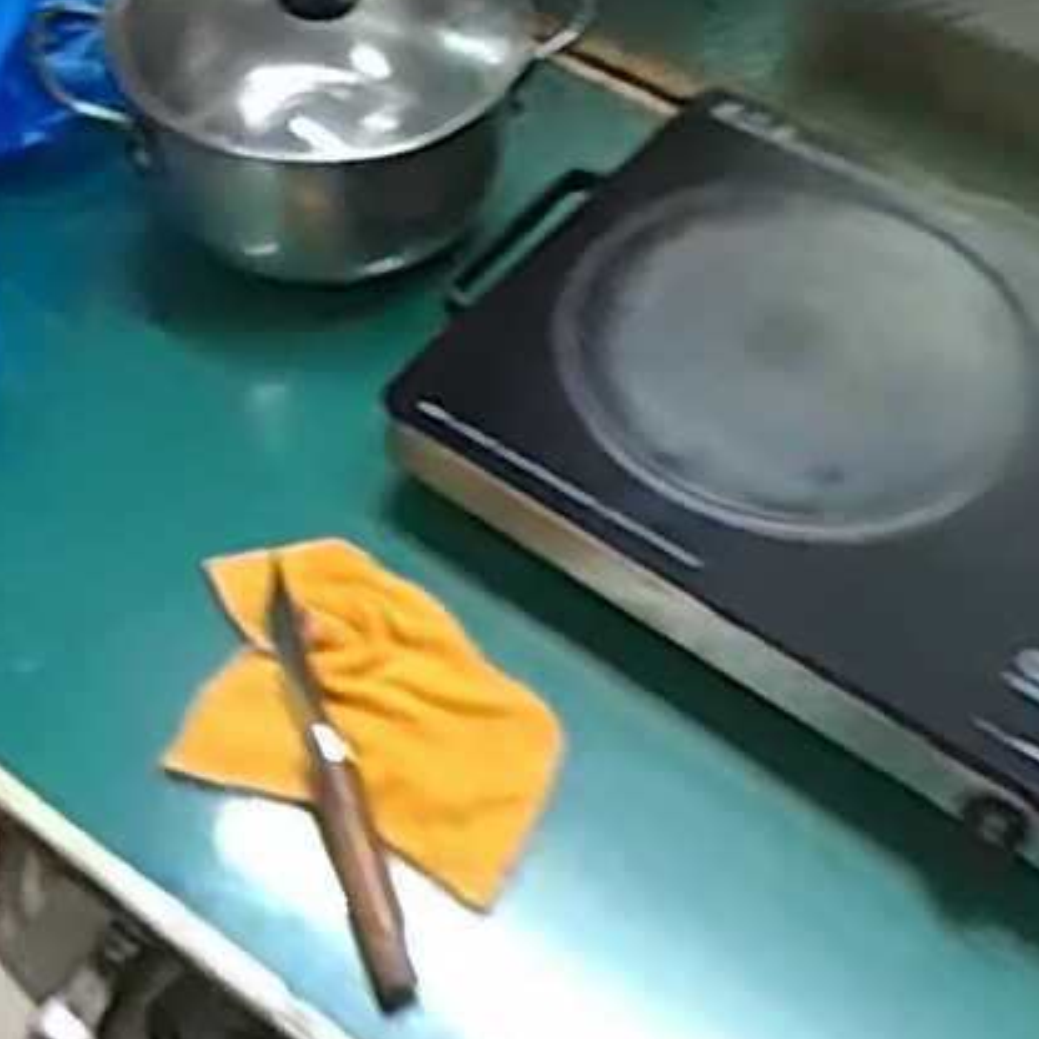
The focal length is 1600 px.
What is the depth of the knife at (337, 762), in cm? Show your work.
Edge pixels: (271, 568), (413, 1006)
True span across the line of sight ≈ 19.4 cm
Apparent span = sqrt((413 - 271)^2 + (1006 - 568)^2) = 460 px
Depth = focal length * true span / apparent span = 1600 * 19.4 / 460 = 67.5 cm
